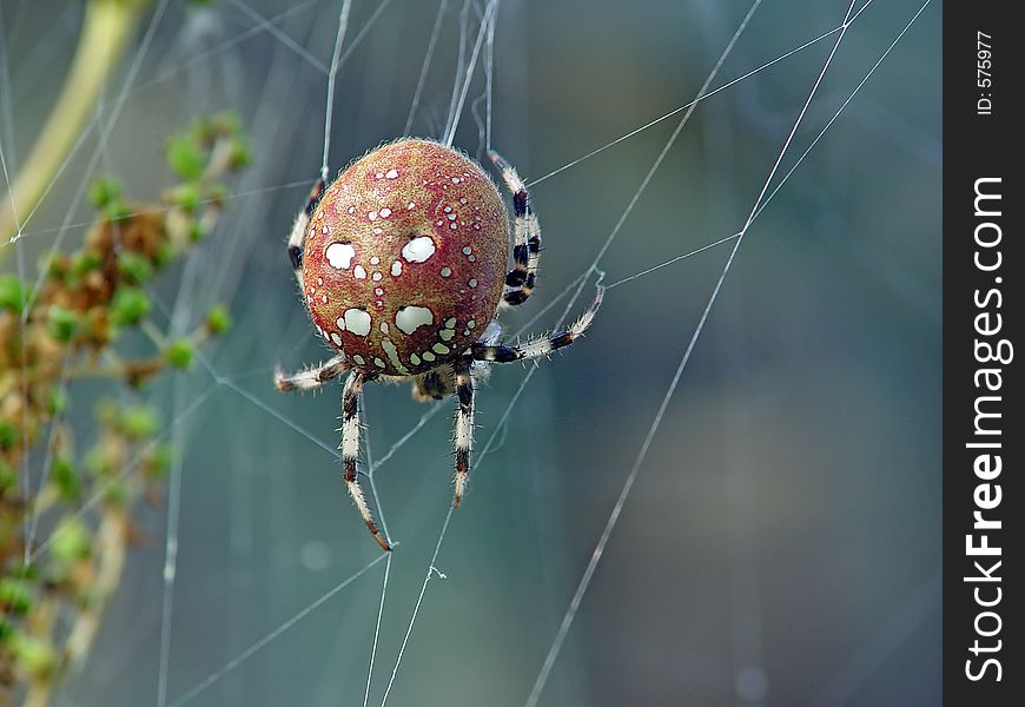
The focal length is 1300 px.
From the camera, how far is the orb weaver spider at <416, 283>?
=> 80 mm
